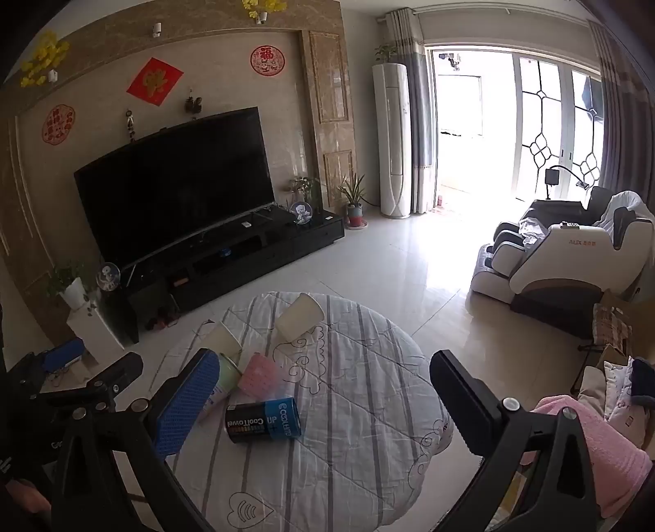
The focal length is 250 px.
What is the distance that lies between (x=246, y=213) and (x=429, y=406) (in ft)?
6.210

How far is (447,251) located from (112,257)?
8.918ft

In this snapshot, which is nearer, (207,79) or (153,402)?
(153,402)

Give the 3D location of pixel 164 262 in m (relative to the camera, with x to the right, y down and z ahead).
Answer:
(-1.140, -0.130, 1.558)

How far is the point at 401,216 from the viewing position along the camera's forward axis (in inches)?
106.43

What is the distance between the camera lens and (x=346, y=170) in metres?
2.412

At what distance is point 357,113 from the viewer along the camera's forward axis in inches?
86.44

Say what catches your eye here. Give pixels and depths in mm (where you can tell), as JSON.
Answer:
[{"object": "pink towel", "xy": [594, 446]}, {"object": "striped white cloth", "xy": [369, 430], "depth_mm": 339}, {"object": "pink cup", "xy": [259, 377], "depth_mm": 385}, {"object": "black-and-blue CoolTowel can", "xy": [263, 420], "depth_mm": 316}]

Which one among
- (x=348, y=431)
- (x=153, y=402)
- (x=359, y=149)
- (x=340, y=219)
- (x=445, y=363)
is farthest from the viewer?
(x=359, y=149)

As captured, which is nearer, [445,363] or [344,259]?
[445,363]

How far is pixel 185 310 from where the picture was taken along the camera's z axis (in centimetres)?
168.5

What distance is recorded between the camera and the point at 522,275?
1.187 meters

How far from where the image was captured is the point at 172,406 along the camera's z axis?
6.8 centimetres

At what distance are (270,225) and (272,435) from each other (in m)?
1.736

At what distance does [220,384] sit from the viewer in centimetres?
37.8

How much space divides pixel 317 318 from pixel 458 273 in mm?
1671

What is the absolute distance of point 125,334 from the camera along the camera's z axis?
1459 millimetres

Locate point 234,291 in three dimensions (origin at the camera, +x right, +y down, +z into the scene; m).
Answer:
(-0.682, 0.084, 1.871)
